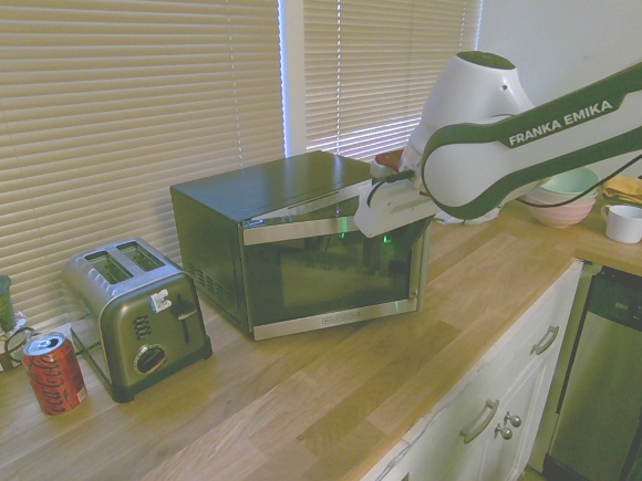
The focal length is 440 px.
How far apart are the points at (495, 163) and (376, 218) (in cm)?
20.0
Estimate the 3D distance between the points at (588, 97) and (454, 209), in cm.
15.3
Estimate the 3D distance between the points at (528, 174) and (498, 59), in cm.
17.6
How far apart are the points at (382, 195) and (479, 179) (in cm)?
16.8
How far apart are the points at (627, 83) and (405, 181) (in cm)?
28.6
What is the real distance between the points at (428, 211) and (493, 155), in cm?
25.4
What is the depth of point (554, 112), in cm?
37.1
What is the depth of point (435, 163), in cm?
45.0
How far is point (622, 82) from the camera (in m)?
0.337
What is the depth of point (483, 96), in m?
0.493
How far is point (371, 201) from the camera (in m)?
0.573
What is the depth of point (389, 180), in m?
0.561
